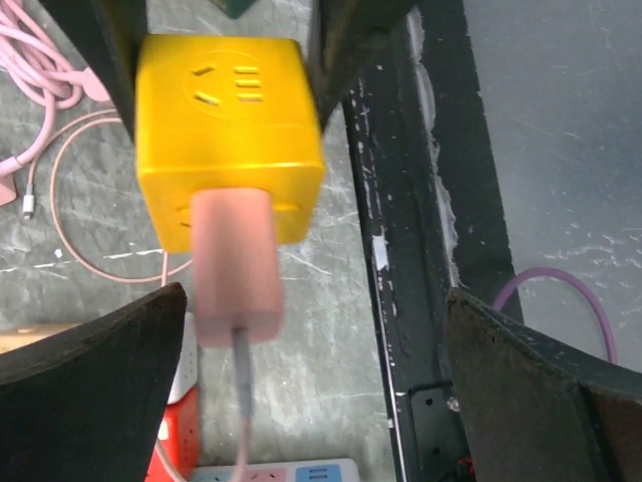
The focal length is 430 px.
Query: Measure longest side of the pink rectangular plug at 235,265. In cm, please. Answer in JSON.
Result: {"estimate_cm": 4.4}
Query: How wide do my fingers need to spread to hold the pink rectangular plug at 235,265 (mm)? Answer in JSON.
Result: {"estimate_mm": 26}
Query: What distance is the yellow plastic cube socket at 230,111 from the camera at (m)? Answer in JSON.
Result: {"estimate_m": 0.140}
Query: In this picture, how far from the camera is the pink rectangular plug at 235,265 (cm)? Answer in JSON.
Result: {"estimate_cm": 13.0}
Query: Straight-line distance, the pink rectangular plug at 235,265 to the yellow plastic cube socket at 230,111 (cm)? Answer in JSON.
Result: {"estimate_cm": 5.1}
